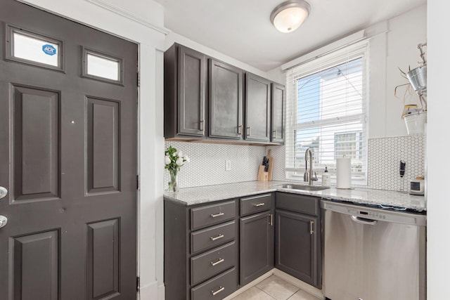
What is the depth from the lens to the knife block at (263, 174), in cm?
299.1
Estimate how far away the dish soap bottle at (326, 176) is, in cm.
234.2
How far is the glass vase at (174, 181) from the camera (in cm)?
191.7
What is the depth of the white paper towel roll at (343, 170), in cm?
212.9
